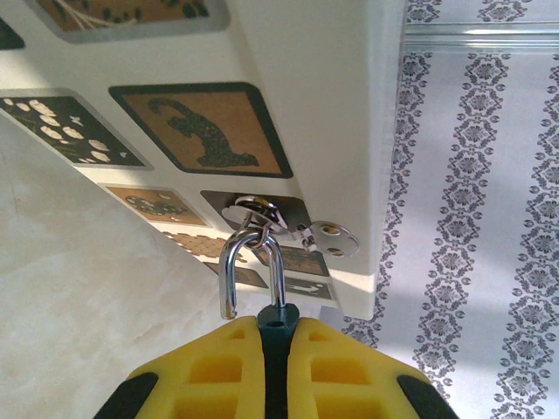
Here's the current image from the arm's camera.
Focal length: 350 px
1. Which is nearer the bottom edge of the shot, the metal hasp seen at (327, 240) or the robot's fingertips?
the robot's fingertips
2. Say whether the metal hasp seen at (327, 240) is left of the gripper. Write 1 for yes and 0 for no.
0
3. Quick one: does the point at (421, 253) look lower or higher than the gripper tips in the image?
higher
